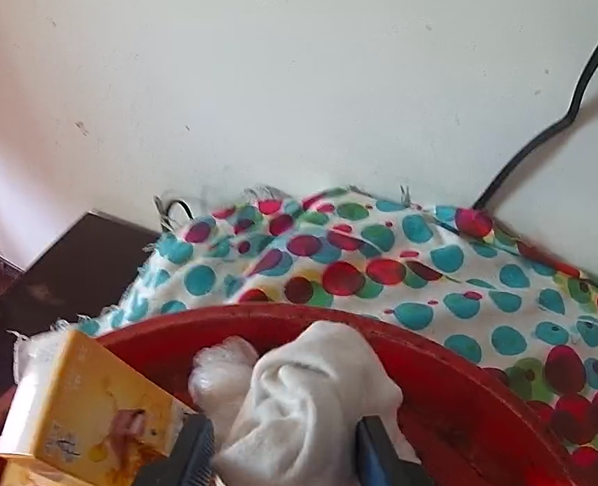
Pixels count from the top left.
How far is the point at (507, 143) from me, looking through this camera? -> I'd say 27.0 cm.
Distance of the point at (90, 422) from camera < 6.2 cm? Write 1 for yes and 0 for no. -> 0
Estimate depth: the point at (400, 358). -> The camera is 20.0 cm from the point at (400, 358).
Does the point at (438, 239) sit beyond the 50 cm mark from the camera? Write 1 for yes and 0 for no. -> 0
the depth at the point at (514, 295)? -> That's 26.7 cm.
